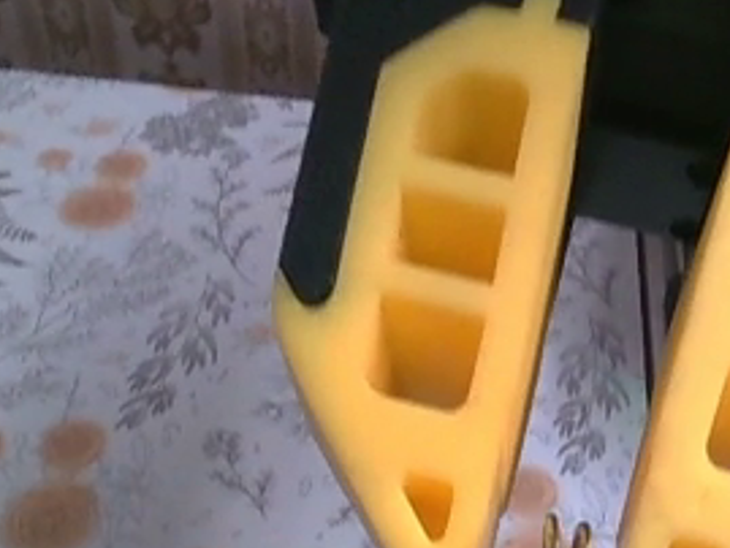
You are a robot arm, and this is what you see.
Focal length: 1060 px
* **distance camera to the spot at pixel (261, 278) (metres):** 0.580
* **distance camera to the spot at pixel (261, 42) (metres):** 0.769
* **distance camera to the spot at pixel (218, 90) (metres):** 0.801
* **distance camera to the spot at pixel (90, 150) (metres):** 0.669
